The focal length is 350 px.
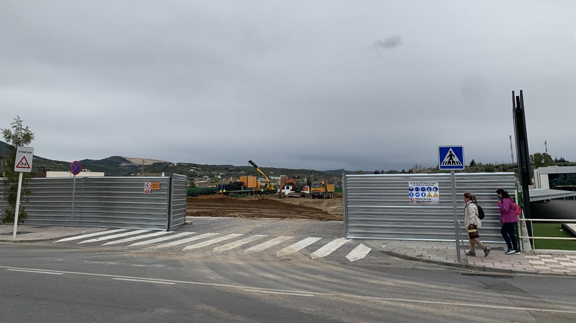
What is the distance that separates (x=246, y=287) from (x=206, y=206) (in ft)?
97.3

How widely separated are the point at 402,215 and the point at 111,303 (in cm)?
1063

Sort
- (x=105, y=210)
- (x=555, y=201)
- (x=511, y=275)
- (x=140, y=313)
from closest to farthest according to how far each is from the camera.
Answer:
1. (x=140, y=313)
2. (x=511, y=275)
3. (x=105, y=210)
4. (x=555, y=201)

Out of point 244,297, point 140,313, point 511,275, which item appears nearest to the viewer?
point 140,313

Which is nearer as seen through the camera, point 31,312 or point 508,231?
point 31,312

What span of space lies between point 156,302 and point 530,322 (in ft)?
19.0

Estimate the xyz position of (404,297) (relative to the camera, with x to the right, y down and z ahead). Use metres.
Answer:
(2.10, 2.46, 6.39)

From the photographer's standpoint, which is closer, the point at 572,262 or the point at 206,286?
the point at 206,286

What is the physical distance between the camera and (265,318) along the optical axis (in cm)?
514

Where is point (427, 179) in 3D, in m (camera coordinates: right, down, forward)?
(5.30, 0.69, 13.43)

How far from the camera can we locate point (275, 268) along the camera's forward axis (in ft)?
29.7

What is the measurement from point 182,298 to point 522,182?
11756 millimetres

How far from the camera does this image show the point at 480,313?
18.1ft

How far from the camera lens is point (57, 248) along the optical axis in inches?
485

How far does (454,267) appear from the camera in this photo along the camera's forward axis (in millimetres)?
9250

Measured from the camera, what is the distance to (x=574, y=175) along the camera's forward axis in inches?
1849

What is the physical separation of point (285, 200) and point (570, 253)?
1531 inches

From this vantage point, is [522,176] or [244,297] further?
[522,176]

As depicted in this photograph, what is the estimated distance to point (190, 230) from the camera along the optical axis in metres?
16.8

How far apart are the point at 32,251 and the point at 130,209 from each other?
5.88 meters

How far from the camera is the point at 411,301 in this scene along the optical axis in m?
6.11

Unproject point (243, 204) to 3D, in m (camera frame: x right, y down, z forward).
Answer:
(-4.76, 4.59, 38.00)

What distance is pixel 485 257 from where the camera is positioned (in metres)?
10.2
